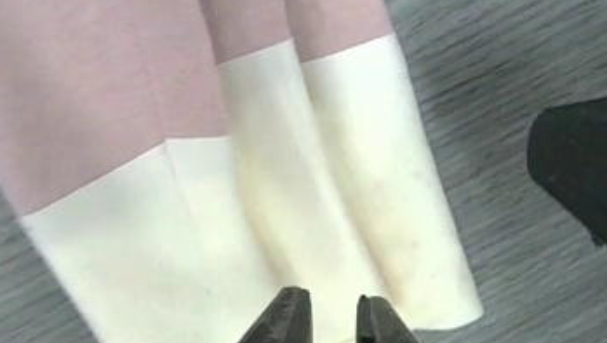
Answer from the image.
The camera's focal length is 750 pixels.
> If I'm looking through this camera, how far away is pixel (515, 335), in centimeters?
19.8 cm
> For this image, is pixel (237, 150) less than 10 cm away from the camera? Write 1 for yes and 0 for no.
0
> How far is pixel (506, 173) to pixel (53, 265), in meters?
0.109 m
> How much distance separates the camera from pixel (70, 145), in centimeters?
15.7 cm
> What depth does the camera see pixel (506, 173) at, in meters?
0.186 m
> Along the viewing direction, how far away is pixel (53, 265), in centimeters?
16.2 cm
